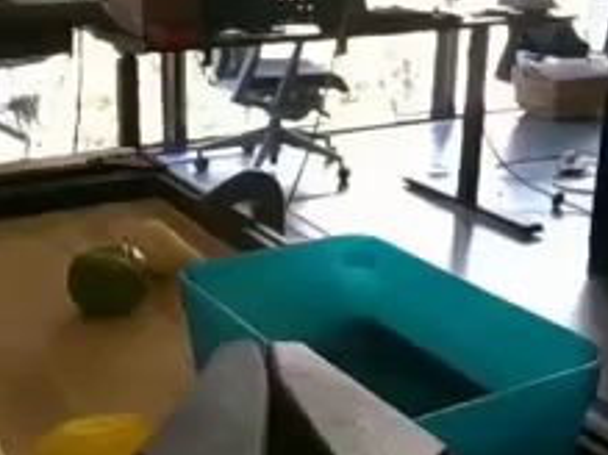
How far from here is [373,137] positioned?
4114mm

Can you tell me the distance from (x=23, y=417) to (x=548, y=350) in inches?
10.14

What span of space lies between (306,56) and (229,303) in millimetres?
3437

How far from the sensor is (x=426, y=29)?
2800mm

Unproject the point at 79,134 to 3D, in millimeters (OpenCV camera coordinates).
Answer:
(-855, -351, 3336)

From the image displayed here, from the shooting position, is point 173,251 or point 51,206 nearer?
point 173,251

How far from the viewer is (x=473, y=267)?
302.3 centimetres

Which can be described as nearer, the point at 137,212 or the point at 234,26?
the point at 137,212

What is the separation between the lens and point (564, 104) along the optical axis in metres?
4.765

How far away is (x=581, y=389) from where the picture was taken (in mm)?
389

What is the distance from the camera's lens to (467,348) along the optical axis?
470 mm

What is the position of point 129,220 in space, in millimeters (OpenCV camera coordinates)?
(-149, -6, 753)

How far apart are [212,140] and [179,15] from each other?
4.051ft

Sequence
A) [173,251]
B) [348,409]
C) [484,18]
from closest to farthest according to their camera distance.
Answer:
[348,409]
[173,251]
[484,18]

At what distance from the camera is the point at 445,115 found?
4.271 m

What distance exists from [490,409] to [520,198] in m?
3.403

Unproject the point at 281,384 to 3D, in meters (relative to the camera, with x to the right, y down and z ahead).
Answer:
(-0.002, 0.016, 0.091)

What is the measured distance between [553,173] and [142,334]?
365.7 centimetres

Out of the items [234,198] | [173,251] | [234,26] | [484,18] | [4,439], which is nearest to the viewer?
[4,439]

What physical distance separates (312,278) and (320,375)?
1.394 feet

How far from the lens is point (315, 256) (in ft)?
1.699

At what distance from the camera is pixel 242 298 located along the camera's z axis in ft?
1.625
